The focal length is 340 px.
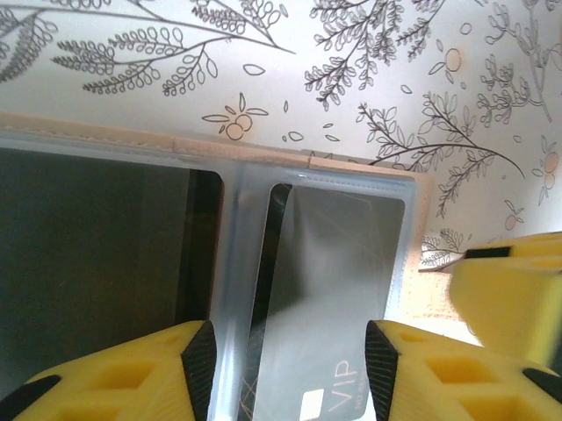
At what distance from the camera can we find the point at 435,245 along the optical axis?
0.150 meters

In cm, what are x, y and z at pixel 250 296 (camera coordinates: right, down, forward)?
(-1.0, 2.5, 10.1)

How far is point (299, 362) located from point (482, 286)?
0.064 m

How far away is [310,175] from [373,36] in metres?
0.056

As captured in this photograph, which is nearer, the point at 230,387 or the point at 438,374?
the point at 438,374

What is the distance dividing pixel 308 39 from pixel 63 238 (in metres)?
0.089

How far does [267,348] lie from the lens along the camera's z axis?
107mm

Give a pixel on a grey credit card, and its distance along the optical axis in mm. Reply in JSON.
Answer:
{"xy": [342, 290], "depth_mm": 117}

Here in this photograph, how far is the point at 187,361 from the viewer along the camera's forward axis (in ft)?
0.234

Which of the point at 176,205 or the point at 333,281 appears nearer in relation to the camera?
the point at 176,205

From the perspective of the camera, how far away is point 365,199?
0.115 metres

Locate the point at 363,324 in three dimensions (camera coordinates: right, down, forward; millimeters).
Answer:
(29, 41, 125)

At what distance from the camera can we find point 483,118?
0.150 meters

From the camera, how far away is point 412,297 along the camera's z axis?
5.78 inches

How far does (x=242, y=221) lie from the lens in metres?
0.097

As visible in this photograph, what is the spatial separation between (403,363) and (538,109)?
0.165 metres

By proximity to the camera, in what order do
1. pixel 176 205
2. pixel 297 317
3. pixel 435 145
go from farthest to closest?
pixel 435 145
pixel 297 317
pixel 176 205

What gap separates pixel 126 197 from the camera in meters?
0.085
